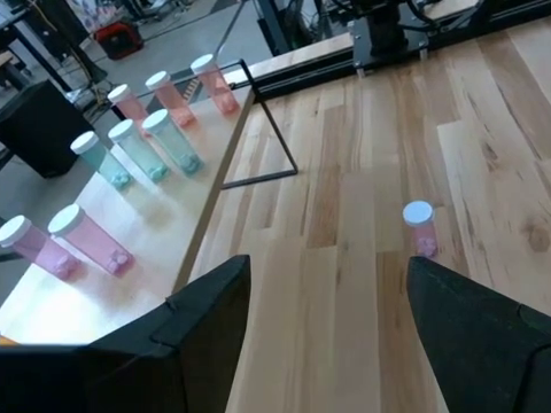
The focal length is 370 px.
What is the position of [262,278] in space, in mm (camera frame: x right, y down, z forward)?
(-15, 85, 445)

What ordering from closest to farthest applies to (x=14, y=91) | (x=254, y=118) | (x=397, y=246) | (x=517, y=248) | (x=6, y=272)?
(x=517, y=248) → (x=397, y=246) → (x=254, y=118) → (x=6, y=272) → (x=14, y=91)

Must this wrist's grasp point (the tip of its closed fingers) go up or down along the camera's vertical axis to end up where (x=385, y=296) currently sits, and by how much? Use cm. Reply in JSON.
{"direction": "down", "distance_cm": 7.0}

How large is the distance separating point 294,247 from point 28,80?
4.182 metres

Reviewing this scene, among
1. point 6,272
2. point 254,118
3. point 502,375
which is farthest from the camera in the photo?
point 6,272

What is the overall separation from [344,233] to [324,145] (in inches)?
7.24

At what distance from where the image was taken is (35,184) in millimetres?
3247

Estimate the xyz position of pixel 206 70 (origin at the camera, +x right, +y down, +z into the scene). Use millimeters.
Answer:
(-74, -146, 405)

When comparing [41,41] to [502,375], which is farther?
[41,41]

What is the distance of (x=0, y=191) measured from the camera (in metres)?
3.446

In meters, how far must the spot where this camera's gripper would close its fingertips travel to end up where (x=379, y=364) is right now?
0.257

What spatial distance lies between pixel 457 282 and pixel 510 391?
2.6cm

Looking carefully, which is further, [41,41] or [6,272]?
[41,41]

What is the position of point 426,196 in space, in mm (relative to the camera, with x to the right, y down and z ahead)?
(175, -11, 420)

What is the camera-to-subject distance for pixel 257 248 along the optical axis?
1.578 feet

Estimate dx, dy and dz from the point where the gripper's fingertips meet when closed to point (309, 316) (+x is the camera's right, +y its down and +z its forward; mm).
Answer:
(18, 94, 276)

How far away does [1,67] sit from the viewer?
345.1cm

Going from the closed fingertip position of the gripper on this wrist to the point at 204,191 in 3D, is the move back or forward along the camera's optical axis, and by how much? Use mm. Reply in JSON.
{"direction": "forward", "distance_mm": 237}

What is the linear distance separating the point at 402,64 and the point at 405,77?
0.043 metres

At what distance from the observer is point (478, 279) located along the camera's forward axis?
0.332 m

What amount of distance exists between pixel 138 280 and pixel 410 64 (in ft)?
1.809

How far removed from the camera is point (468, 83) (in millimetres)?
523

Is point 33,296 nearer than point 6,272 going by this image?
Yes

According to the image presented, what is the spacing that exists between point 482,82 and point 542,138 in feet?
0.486

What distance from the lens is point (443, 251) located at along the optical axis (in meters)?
0.366

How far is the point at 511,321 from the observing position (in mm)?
64

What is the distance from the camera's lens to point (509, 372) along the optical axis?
6.1 centimetres
